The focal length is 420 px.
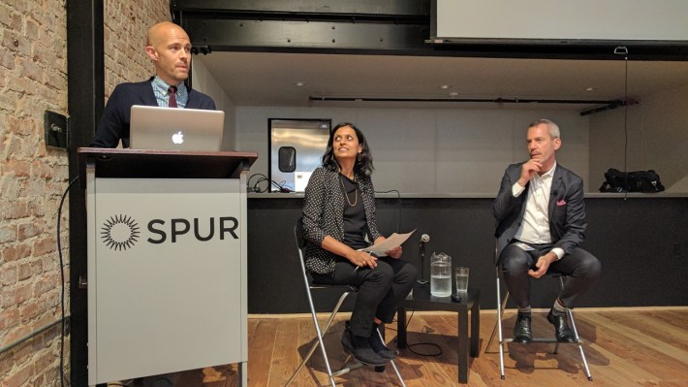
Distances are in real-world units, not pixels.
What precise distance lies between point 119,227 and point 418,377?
177 centimetres

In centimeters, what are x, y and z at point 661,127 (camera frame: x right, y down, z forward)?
(401, -83, 536)

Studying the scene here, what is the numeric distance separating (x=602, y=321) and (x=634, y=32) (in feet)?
7.93

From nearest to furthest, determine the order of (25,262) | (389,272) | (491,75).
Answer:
1. (25,262)
2. (389,272)
3. (491,75)

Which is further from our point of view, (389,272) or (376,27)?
(376,27)

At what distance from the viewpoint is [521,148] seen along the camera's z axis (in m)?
6.66

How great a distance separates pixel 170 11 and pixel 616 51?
3.75 metres

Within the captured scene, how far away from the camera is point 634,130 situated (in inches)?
229

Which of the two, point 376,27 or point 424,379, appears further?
point 376,27

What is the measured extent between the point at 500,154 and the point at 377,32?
386 centimetres

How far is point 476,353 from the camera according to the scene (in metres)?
2.66

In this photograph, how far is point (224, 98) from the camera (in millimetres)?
5340

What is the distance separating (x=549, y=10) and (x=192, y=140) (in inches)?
131

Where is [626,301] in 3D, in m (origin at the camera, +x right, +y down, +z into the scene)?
(2.46, 0.94, 3.69)

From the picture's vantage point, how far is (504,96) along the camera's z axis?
584 centimetres

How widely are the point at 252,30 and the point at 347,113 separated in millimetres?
3043

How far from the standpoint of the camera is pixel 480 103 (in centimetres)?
619

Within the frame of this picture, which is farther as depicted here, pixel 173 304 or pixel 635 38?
pixel 635 38

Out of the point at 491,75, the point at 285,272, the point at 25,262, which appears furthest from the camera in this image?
the point at 491,75

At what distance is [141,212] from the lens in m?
1.33

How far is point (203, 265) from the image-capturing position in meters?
1.40

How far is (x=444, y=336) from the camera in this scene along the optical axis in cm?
304

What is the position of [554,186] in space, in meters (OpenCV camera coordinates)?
(1.27, -0.04, 2.55)
